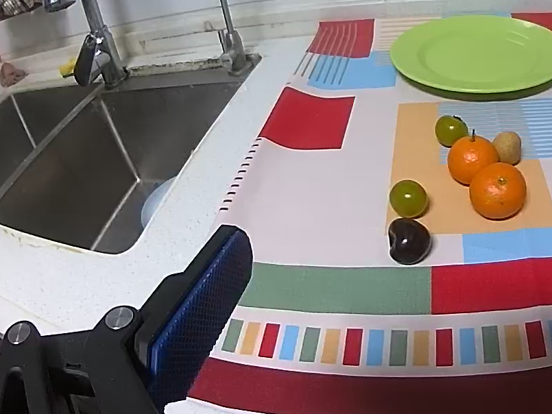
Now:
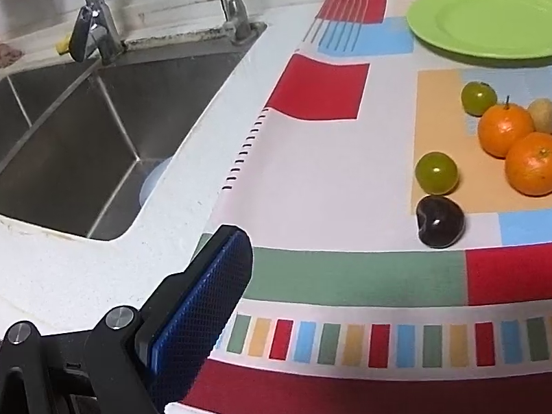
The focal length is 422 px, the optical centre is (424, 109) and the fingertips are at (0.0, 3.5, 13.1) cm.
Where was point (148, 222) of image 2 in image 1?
[150, 238]
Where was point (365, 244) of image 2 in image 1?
[344, 260]
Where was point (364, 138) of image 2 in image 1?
[345, 165]
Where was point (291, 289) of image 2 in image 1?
[278, 298]
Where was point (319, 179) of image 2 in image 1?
[305, 202]
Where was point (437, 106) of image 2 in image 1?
[414, 137]
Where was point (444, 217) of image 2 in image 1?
[412, 237]
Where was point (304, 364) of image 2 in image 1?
[288, 361]
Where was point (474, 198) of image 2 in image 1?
[441, 221]
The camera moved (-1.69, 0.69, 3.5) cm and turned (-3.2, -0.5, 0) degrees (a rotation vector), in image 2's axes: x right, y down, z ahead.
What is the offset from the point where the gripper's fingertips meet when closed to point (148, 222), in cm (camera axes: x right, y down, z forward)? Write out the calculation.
Same point in image 1: (150, 238)
Lens distortion: too large to triangulate
Estimated depth: about 25.8 cm
Right of the camera: about -20.7 cm
Down from the camera: about 8.5 cm
From the fingertips = (right, down, depth) - fingertips = (-20.7, 8.5, 25.8) - (0.0, 3.5, 13.1) = (-20.7, 5.0, 12.7) cm
Would the fingertips close on that exact spot? no
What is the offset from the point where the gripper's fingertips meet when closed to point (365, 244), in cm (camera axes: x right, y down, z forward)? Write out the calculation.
Same point in image 1: (344, 260)
Lens distortion: too large to triangulate
Estimated depth: about 24.4 cm
Right of the camera: about -3.6 cm
Down from the camera: about 8.2 cm
From the fingertips = (right, down, depth) - fingertips = (-3.6, 8.2, 24.4) - (0.0, 3.5, 13.1) = (-3.6, 4.7, 11.3) cm
Would the fingertips close on that exact spot? no
